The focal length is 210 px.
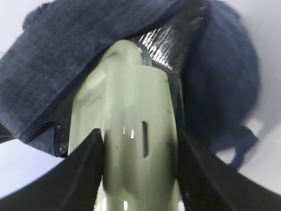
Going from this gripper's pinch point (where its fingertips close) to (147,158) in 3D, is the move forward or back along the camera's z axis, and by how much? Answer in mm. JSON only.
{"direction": "back", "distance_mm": 28}

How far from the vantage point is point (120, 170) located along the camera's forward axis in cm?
9.5

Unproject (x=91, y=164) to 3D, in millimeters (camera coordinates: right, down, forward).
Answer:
(-21, 28, 90)

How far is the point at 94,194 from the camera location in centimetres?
9.6

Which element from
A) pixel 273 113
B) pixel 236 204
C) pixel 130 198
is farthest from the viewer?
pixel 273 113

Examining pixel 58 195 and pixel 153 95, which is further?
pixel 153 95

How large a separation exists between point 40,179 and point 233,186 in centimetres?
6.2

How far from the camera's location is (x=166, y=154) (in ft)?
0.319

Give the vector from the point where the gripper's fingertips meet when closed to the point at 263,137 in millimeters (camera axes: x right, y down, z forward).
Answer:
(124, 15, 98)

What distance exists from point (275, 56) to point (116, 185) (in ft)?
0.677

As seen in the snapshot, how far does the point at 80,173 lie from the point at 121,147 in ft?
0.079

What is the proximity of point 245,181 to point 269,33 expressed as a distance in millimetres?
208

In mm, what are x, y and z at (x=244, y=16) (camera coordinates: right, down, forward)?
(122, -96, 257)

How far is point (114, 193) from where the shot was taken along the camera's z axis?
3.75 inches

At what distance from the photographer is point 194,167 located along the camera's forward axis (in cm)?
8.5

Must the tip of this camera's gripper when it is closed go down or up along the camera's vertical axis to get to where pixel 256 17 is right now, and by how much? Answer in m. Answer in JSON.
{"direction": "up", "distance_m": 0.115}

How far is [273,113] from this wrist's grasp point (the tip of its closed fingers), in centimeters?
15.9

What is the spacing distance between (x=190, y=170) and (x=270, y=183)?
16.4 centimetres

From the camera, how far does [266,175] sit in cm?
21.2

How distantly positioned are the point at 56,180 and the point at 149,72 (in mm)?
60

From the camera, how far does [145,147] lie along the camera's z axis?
0.309 feet

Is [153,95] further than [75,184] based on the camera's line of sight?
Yes

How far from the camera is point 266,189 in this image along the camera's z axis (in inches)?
2.59

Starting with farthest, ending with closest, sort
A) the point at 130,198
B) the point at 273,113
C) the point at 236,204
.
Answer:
the point at 273,113, the point at 130,198, the point at 236,204

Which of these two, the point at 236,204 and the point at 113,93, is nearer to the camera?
the point at 236,204

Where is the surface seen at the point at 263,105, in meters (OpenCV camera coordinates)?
(0.125, 0.008, 0.223)

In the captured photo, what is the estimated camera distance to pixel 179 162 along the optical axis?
108 mm
